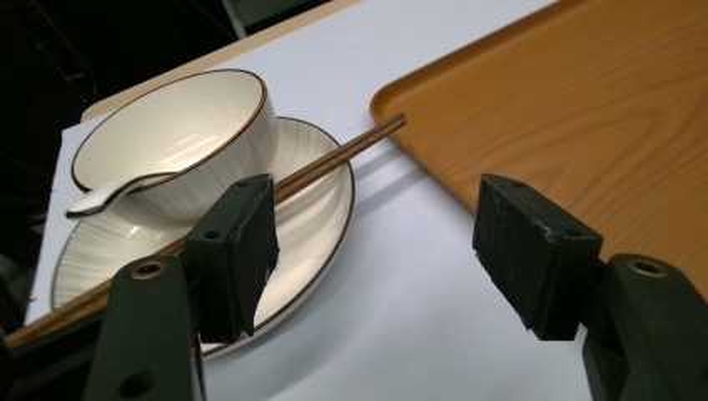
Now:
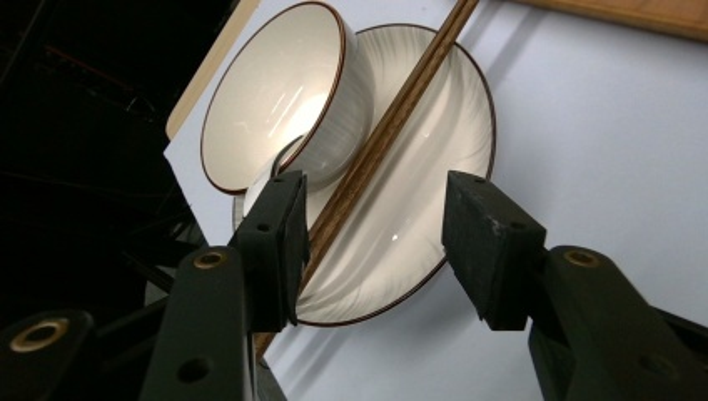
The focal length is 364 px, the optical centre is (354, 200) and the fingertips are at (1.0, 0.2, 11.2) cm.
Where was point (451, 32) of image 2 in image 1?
[348, 152]
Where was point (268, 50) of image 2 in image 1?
[198, 95]
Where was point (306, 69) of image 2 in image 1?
[225, 124]
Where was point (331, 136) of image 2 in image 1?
[202, 181]
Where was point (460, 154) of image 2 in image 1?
[312, 252]
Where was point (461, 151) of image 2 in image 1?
[315, 250]
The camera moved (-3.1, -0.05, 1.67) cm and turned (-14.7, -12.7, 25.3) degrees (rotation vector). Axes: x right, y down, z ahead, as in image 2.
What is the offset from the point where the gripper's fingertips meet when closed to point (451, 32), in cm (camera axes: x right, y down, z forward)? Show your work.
Match in image 1: (348, 152)
Lens distortion: small
Corrected for the turn = (348, 152) rotated by (14.7, 12.7, -25.3) degrees = (386, 42)
Disparity in x = 386 − 451 = -65 px
Pixels from centre = 386 − 354 = 32 px
Depth = (focal length × move right − pixels from centre × move ahead) / disparity = (364 × (-3.1) − 32 × 1.67) / (-65) = (-1128.4 − 53.44) / (-65) = -1181.84 / (-65) = 18.2 cm
Right of the camera = (x − centre x) × depth / focal length = (451 − 354) × 18.2 / 364 = 4.8 cm
Down from the camera = (y − centre y) × depth / focal length = (32 − 200) × 18.2 / 364 = -8.4 cm
From the fingertips = (right, down, depth) − fingertips = (4.8, -8.4, 18.2) − (1.0, 0.2, 11.2) = (3.8, -8.6, 7.0) cm
Between the fingers? no
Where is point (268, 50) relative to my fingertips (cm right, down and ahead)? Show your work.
Match in image 1: (198, 95)
Lens distortion: small
Corrected for the turn = (198, 95) rotated by (14.7, 12.7, -25.3) degrees = (226, 64)
Disparity in x = 226 − 268 = -42 px
Pixels from centre = 226 − 354 = -128 px
Depth = (focal length × move right − pixels from centre × move ahead) / disparity = (364 × (-3.1) − (-128) × 1.67) / (-42) = (-1128.4 − (-213.76)) / (-42) = -914.64 / (-42) = 21.8 cm
Right of the camera = (x − centre x) × depth / focal length = (268 − 354) × 21.8 / 364 = -5.2 cm
Down from the camera = (y − centre y) × depth / focal length = (50 − 200) × 21.8 / 364 = -9.0 cm
From the fingertips = (right, down, depth) − fingertips = (-5.2, -9.0, 21.8) − (1.0, 0.2, 11.2) = (-6.2, -9.2, 10.6) cm
Between the fingers? no
